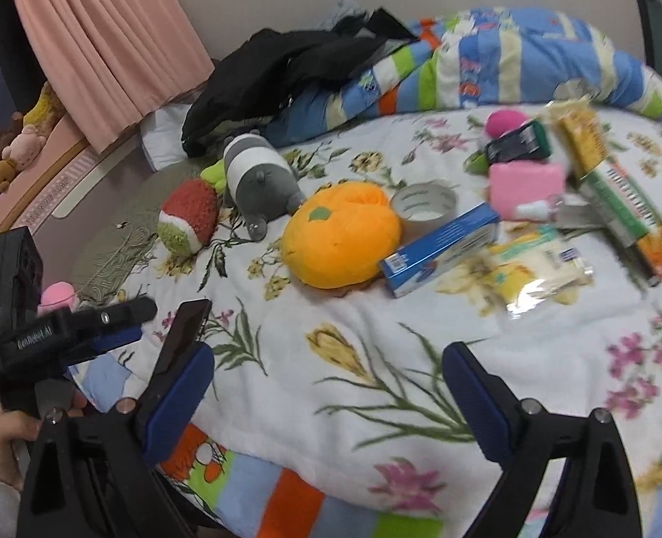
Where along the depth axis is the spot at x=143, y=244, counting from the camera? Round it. 0.69 m
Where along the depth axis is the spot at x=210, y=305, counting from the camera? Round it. 0.41 m
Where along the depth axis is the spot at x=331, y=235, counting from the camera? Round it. 0.29 m
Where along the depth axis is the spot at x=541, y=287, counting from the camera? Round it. 0.22 m
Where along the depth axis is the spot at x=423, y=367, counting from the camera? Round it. 0.23 m
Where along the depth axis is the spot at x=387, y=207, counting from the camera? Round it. 0.31 m
